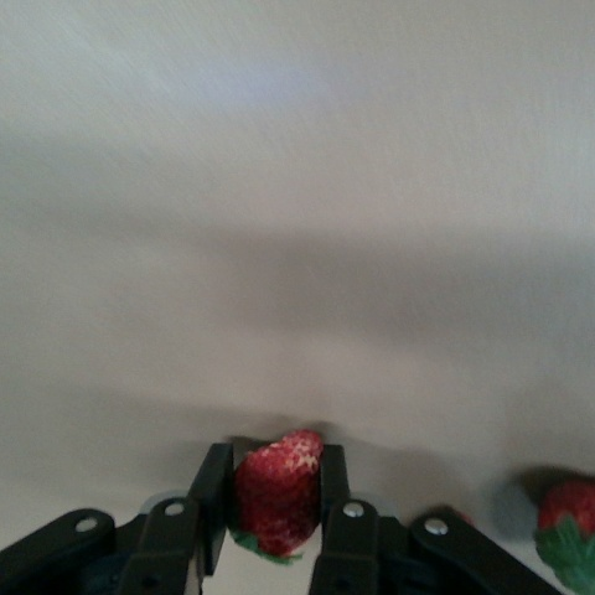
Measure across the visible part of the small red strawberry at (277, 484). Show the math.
True size ~ 3.2 cm
Opposite edges: (275, 555), (279, 440)
Apparent size = sqrt((279 - 275)**2 + (555 - 440)**2) = 115 px
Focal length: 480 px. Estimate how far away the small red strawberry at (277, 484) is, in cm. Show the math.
Depth = focal length * true size / apparent size = 480 * 3.2 / 115 = 13.4 cm
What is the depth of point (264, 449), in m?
0.147
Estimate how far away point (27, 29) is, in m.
0.129
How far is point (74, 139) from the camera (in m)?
0.137
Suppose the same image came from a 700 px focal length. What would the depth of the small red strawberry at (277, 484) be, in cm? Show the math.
Depth = focal length * true size / apparent size = 700 * 3.2 / 115 = 19.5 cm
